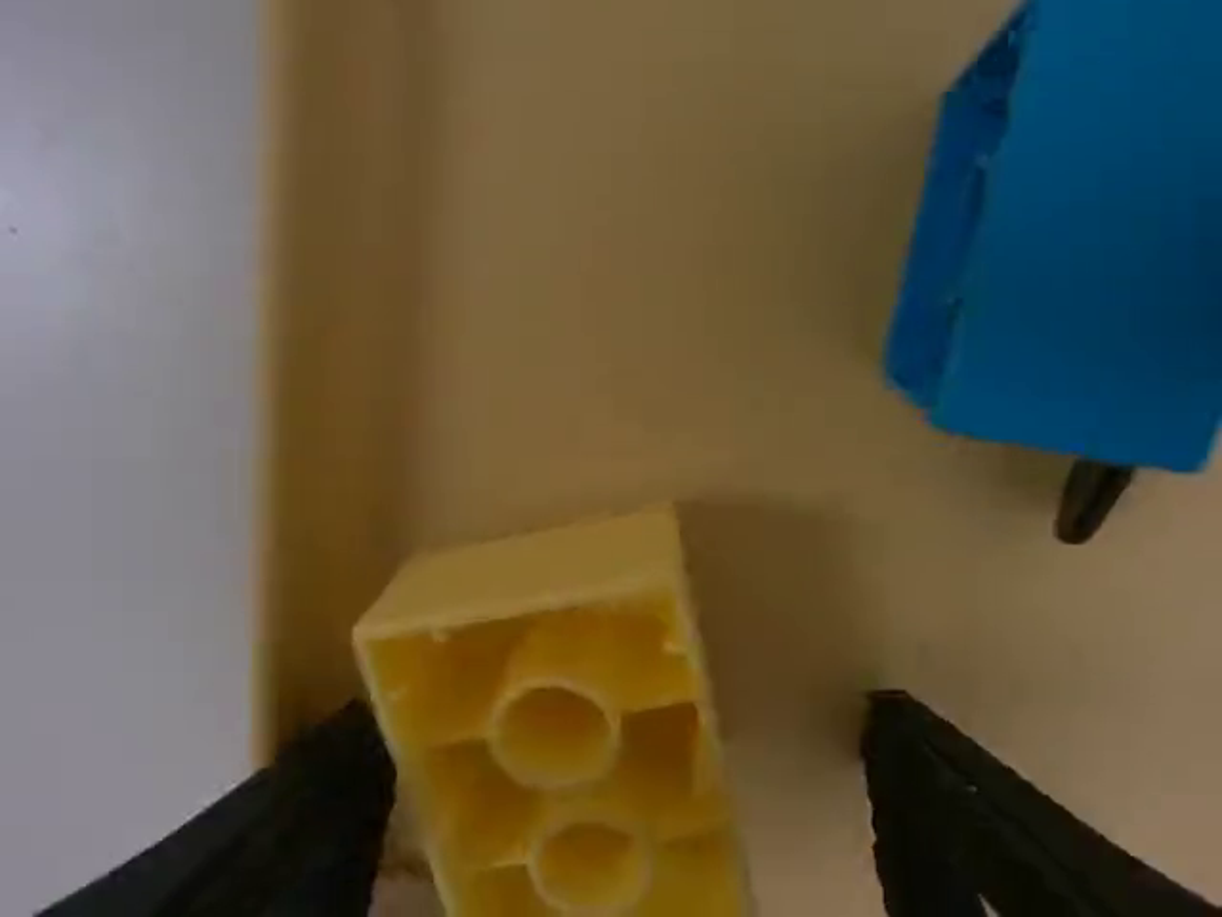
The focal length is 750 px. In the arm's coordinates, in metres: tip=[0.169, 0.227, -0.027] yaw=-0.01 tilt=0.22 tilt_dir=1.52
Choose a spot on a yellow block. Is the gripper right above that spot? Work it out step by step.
Yellow block: at (556, 734)
Going straight down, the gripper lands at: (631, 736)
Gap right in the picture ≈ -0.008 m
Gap up in the picture ≈ 0.010 m
Picture right, in the arm's axes = (cos(yaw), sin(yaw)) = (cos(-0.01), sin(-0.01)) = (1.000, -0.010)
Picture up, in the arm's axes = (-sin(yaw), cos(yaw)) = (0.010, 1.000)
Move = gap right * picture right + gap up * picture up = -0.008 * (1.000, -0.010) + 0.010 * (0.010, 1.000) = (-0.008, 0.010) m
Goal = tip + move = (0.169, 0.227) + (-0.008, 0.010) = (0.161, 0.237) m
Length of the move = sqrt((-0.008)^2 + 0.010^2) = 0.013 m
Lined up (within 0.02 m)? 0.013 < 0.02, so yes
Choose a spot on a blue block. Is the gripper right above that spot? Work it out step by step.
Blue block: at (1089, 230)
Going straight down, the gripper lands at: (631, 736)
Gap right in the picture ≈ 0.034 m
Gap up in the picture ≈ 0.059 m
Picture right, in the arm's axes = (cos(yaw), sin(yaw)) = (cos(-0.01), sin(-0.01)) = (1.000, -0.010)
Picture up, in the arm's axes = (-sin(yaw), cos(yaw)) = (0.010, 1.000)
Move = gap right * picture right + gap up * picture up = 0.034 * (1.000, -0.010) + 0.059 * (0.010, 1.000) = (0.035, 0.059) m
Goal = tip + move = (0.169, 0.227) + (0.035, 0.059) = (0.204, 0.286) m
Length of the move = sqrt(0.035^2 + 0.059^2) = 0.069 m
Lined up (within 0.02 m)? 0.069 >= 0.02, so no
